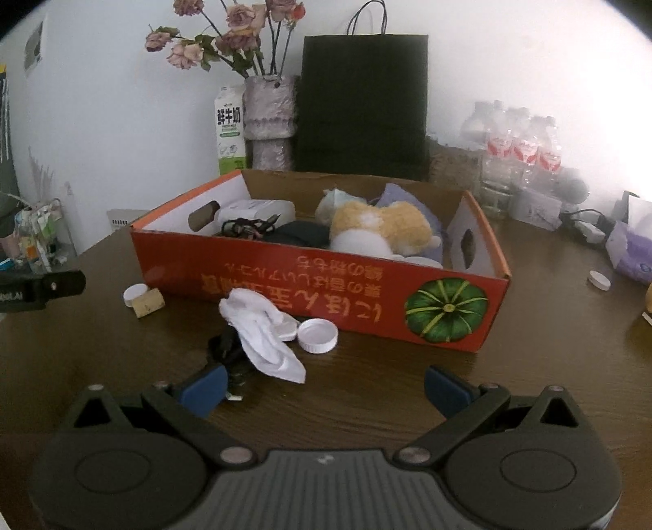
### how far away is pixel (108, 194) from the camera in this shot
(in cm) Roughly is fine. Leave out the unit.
100

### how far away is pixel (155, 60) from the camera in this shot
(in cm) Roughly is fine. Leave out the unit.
63

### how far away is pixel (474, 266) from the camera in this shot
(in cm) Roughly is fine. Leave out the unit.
25

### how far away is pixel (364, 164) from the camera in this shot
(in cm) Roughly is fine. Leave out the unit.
56

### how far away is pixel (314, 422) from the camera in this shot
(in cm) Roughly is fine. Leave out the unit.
18

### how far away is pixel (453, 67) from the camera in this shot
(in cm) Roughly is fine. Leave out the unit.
47

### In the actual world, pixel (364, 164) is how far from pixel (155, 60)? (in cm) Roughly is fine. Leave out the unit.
79

